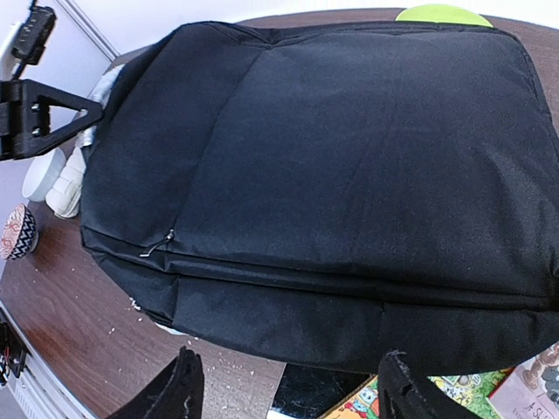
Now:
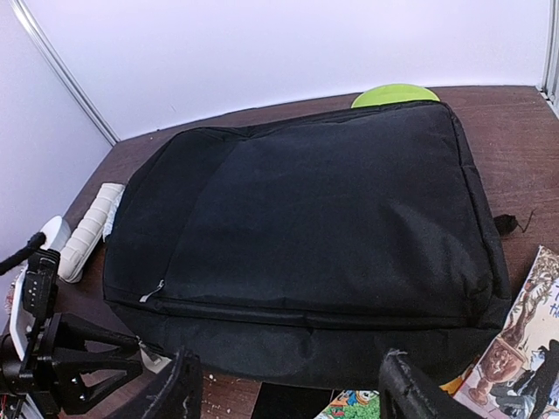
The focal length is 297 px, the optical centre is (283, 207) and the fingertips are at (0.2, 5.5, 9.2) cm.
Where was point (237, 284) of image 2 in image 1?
[281, 239]
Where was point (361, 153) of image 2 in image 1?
[440, 76]
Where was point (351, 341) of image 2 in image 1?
[430, 321]
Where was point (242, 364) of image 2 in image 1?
[279, 344]
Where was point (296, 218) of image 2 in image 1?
[364, 152]
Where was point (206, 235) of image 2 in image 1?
[232, 168]
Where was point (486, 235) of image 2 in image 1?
out of view
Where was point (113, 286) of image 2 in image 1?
[95, 229]
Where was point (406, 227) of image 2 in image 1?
[503, 182]
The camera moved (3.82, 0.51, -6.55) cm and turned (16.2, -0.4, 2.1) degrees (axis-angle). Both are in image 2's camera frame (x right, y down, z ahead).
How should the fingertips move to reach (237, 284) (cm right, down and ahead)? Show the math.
In image 1: (281, 239)
Lens distortion: small
With the camera's turn undone = (281, 239) rotated by (-16.2, 0.4, -2.1) degrees = (286, 329)
Shift in x = 286 - 237 = 49 px
Pixels from centre = 286 - 283 = 3 px
Depth = (focal length * move right - pixels from centre * move ahead) / shift = (297 * 3.82 - 3 * (-6.55)) / 49 = (1134.54 - (-19.65)) / 49 = 1154.19 / 49 = 23.6 cm
Right of the camera ≈ -3.8 cm
Down from the camera ≈ 6.2 cm
Offset = (right, down, depth) - fingertips = (-3.8, 6.2, 23.6) - (0.2, 5.5, 9.2) = (-4.0, 0.7, 14.4) cm
Between the fingers? no
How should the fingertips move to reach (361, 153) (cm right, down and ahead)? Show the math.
In image 1: (440, 76)
Lens distortion: too large to triangulate
Depth by eye ≈ 26.2 cm
Right of the camera ≈ 7.1 cm
Down from the camera ≈ -5.0 cm
Offset = (right, down, depth) - fingertips = (7.1, -5.0, 26.2) - (0.2, 5.5, 9.2) = (6.9, -10.5, 17.0) cm
Between the fingers? no
